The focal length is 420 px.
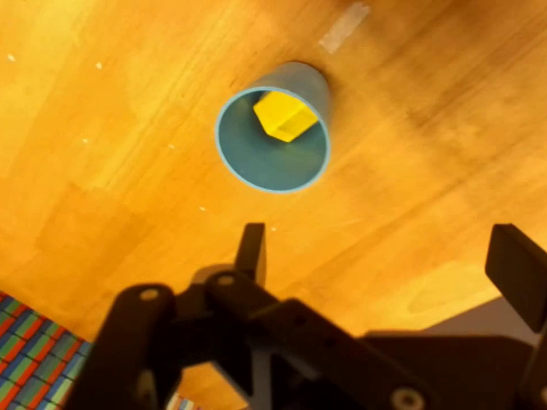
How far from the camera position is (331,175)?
0.376 meters

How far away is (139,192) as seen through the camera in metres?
0.443

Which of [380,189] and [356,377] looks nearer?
[356,377]

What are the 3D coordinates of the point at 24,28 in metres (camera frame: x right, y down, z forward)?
(-0.206, -0.147, 0.366)

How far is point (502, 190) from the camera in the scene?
1.129 ft

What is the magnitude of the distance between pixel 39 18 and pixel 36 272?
348 millimetres

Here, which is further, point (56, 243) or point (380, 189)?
point (56, 243)

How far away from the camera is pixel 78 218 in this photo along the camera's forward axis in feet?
1.612

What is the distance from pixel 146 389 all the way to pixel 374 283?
0.386m

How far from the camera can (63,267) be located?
55.4 cm

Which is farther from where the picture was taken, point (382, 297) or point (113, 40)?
point (382, 297)

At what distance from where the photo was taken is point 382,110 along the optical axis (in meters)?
0.328

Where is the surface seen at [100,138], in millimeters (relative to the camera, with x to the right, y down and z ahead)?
(-165, -64, 415)

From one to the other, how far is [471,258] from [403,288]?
78 millimetres

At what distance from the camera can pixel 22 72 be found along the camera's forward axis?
392mm

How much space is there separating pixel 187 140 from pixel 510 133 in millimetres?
275

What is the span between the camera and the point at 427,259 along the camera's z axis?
15.98 inches

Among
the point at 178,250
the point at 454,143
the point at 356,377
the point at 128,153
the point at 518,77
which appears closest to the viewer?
the point at 356,377

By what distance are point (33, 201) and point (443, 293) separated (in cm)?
46.3

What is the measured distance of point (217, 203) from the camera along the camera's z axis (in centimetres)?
42.6

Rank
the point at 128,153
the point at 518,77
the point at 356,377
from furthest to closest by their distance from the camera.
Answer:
the point at 128,153, the point at 518,77, the point at 356,377

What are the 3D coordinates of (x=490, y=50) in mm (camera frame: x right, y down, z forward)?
(153, -109, 285)

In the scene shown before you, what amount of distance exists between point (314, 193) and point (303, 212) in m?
0.026
